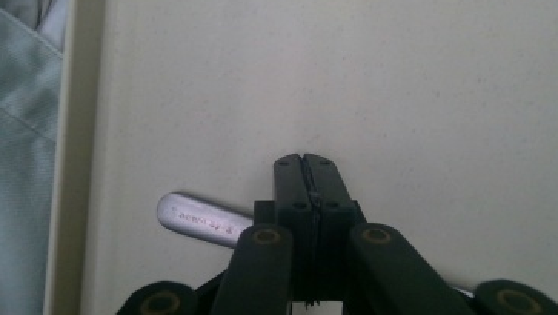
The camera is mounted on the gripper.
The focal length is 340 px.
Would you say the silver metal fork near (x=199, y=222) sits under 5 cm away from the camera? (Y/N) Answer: N
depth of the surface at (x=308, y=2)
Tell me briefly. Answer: I'd say 11.4 cm.
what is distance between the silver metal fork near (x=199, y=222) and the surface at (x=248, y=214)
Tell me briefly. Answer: Close to 1.8 cm.
